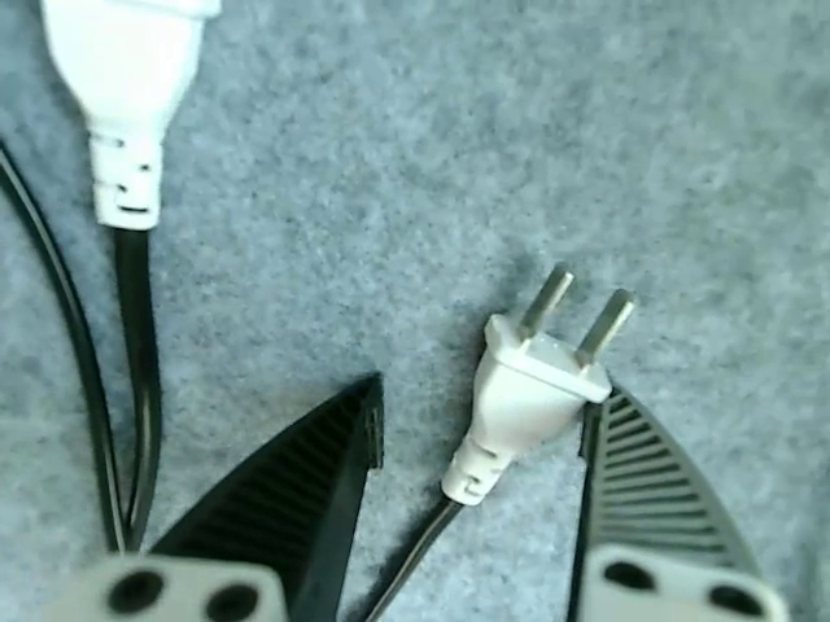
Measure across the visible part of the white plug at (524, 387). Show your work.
Real size ~ 2.1 cm
Endpoints: (476, 374), (582, 404)
Size in pixels = sqrt((582 - 476)**2 + (404 - 374)**2) = 110 px
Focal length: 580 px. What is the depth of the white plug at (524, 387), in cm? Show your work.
Distance = focal length * real size / size in pixels = 580 * 2.1 / 110 = 11.1 cm
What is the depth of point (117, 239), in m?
0.101
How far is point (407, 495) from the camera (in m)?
0.130
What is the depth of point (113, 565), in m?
0.074
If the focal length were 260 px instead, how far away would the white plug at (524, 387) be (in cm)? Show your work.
Distance = focal length * real size / size in pixels = 260 * 2.1 / 110 = 5.0 cm
